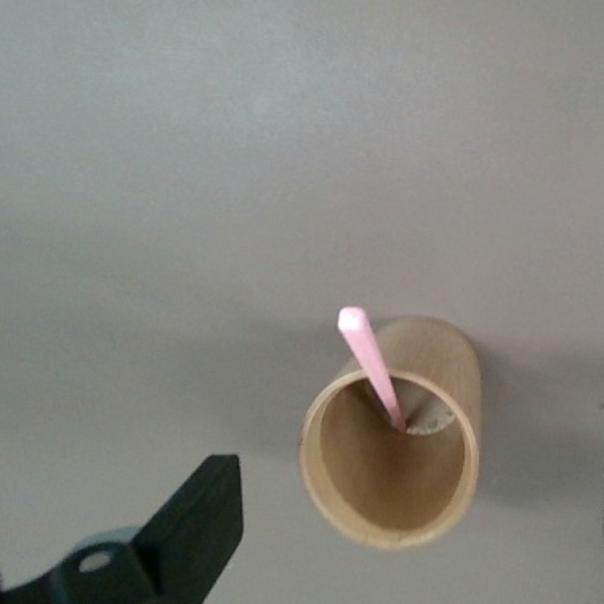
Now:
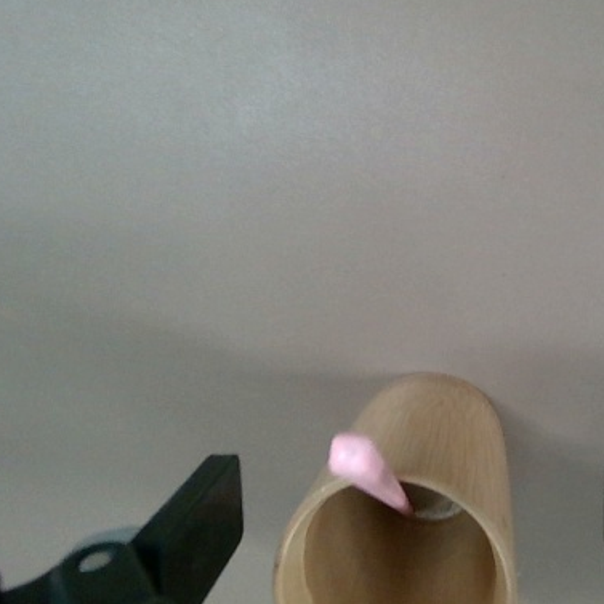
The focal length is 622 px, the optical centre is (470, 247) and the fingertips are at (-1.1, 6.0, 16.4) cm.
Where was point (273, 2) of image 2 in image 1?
[280, 11]
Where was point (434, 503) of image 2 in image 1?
[424, 421]
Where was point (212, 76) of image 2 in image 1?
[231, 74]
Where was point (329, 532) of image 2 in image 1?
[339, 426]
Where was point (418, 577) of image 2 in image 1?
[409, 470]
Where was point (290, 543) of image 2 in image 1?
[310, 425]
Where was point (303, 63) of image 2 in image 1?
[307, 61]
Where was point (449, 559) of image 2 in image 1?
[433, 459]
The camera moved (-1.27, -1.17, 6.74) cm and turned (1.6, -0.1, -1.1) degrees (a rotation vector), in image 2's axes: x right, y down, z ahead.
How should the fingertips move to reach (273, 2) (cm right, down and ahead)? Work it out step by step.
Same point in image 1: (280, 11)
Lens distortion: small
Corrected for the turn = (280, 11) rotated by (-1.6, 0.1, 1.1) degrees = (287, 27)
Disparity in y = 27 - 2 = 25 px
Pixels from centre = 27 - 247 = -220 px
Depth = (focal length × move down - pixels from centre × move ahead) / disparity = (622 × (-1.17) - (-220) × 6.74) / 25 = (-727.74 - (-1482.8)) / 25 = 755.06 / 25 = 30.2 cm
Right of the camera ≈ -9.6 cm
Down from the camera ≈ -12.0 cm
From the fingertips = (right, down, depth) - fingertips = (-9.6, -12.0, 30.2) - (-1.1, 6.0, 16.4) = (-8.5, -18.0, 13.8) cm
Between the fingers? no
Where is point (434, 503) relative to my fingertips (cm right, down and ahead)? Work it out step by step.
Same point in image 1: (424, 421)
Lens distortion: small
Corrected for the turn = (424, 421) rotated by (-1.6, 0.1, 1.1) degrees = (421, 439)
Disparity in y = 439 - 503 = -64 px
Pixels from centre = 439 - 247 = 192 px
Depth = (focal length × move down - pixels from centre × move ahead) / disparity = (622 × (-1.17) - 192 × 6.74) / (-64) = (-727.74 - 1294.08) / (-64) = -2021.82 / (-64) = 31.6 cm
Right of the camera = (x - centre x) × depth / focal length = (434 - 470) × 31.6 / 622 = -1.8 cm
Down from the camera = (y - centre y) × depth / focal length = (503 - 247) × 31.6 / 622 = 13.0 cm
From the fingertips = (right, down, depth) - fingertips = (-1.8, 13.0, 31.6) - (-1.1, 6.0, 16.4) = (-0.7, 7.0, 15.2) cm
Between the fingers? no
